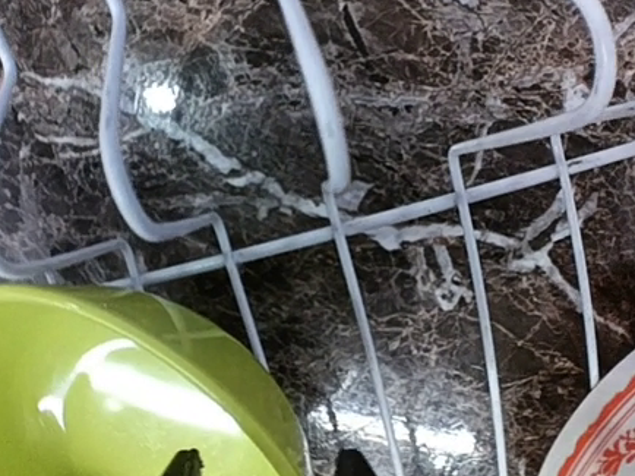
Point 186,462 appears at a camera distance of 8.5 cm.
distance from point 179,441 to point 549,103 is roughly 14.9 cm
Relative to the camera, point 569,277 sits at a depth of 14.1 cm.
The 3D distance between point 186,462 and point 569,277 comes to 11.9 cm.
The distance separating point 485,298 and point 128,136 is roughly 12.5 cm.
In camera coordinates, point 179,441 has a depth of 14.0 cm.
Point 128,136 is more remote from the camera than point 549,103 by 2.2 cm.
